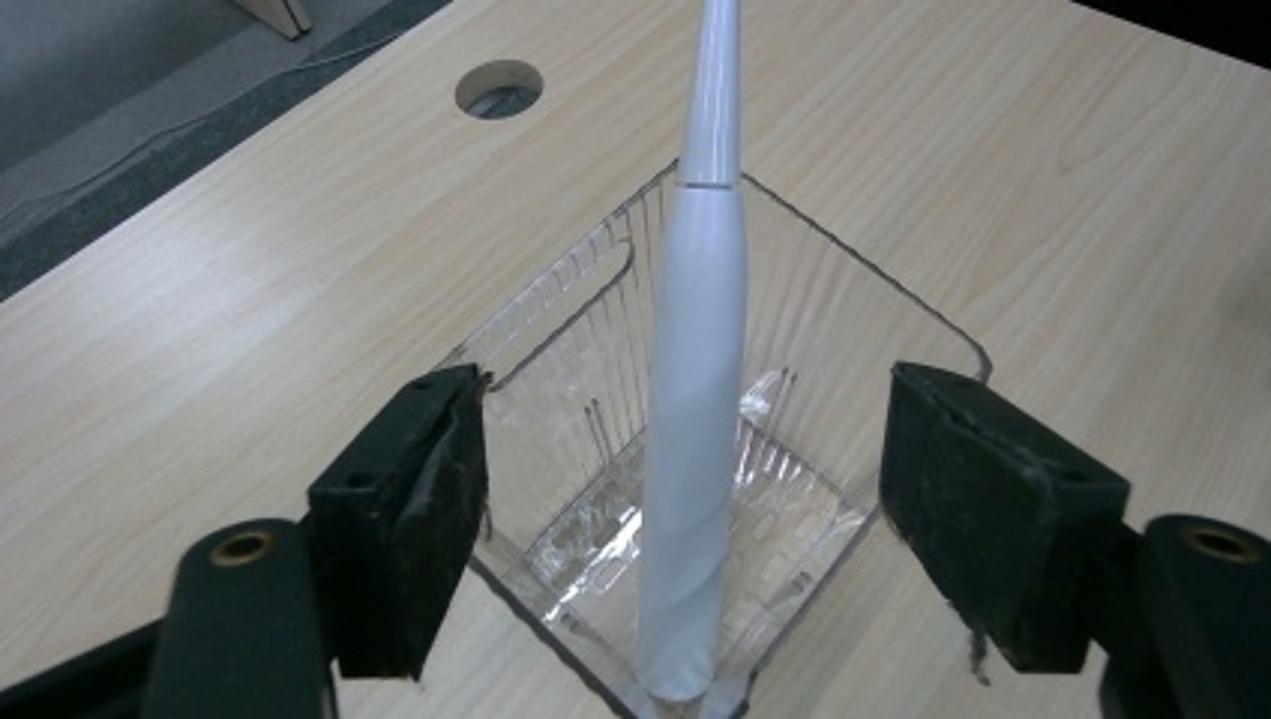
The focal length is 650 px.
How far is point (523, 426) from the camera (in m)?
0.18
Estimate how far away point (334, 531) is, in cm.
6.7
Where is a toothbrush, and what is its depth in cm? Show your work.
Location: (699, 301)
Opposite edges: (655, 349), (741, 354)
Size in the image = √((741 − 655)² + (354 − 349)²) = 86 px
Actual size ≈ 2.1 cm
Depth = focal length × actual size ÷ size in the image = 650 × 2.1 ÷ 86 = 15.9 cm
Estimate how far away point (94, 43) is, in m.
1.48
